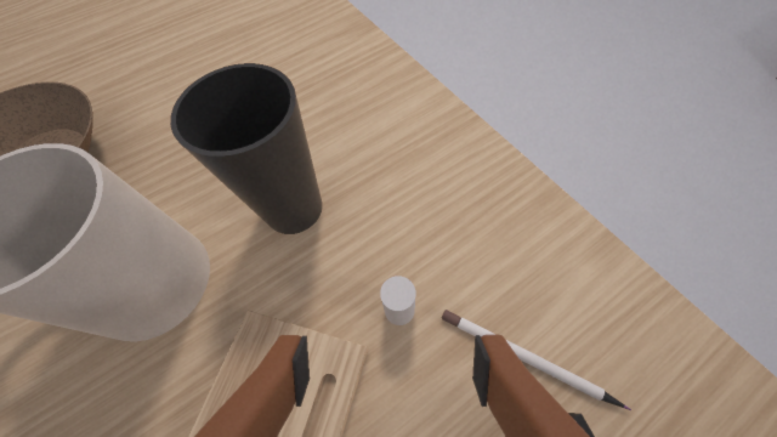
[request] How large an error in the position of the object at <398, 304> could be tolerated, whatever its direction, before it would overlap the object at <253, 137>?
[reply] ~3.3 inches
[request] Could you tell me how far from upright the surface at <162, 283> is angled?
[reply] ~0°
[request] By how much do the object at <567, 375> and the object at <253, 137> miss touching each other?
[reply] ~4.8 inches
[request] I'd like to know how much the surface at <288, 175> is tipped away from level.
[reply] ~85°
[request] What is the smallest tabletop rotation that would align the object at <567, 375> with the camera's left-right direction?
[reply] ~28°
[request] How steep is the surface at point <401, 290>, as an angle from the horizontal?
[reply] ~0°
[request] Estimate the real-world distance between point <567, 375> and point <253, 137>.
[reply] ~10.2 inches
